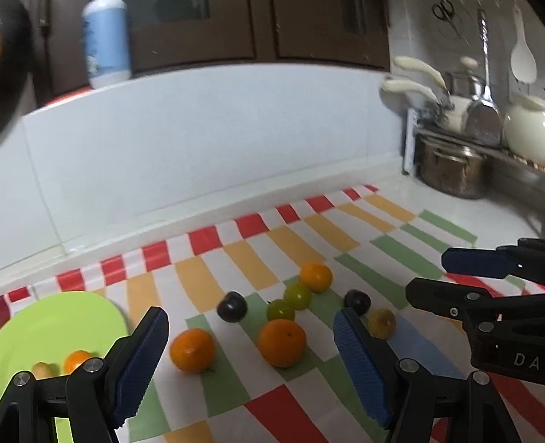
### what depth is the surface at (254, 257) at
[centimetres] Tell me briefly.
Estimated at 35.5 centimeters.

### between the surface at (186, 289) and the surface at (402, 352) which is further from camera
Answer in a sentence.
The surface at (186, 289), it's more distant.

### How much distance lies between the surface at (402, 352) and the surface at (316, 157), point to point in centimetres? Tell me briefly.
About 36.4 centimeters.

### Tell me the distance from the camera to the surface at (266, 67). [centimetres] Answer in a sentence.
Its depth is about 36.6 centimeters.

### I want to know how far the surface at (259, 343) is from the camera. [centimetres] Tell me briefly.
Close to 20.6 centimeters.

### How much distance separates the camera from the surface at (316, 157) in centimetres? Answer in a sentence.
I'd estimate 48.4 centimeters.

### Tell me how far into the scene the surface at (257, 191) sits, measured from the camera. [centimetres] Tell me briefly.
Roughly 43.2 centimeters from the viewpoint.

